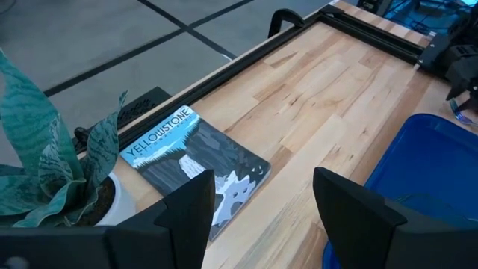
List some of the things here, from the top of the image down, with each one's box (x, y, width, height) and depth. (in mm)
1. potted green plant: [0, 52, 135, 175]; 247 mm
2. Yellowstone book: [121, 106, 149, 134]; 434 mm
3. blue plastic tray: [323, 114, 155, 155]; 473 mm

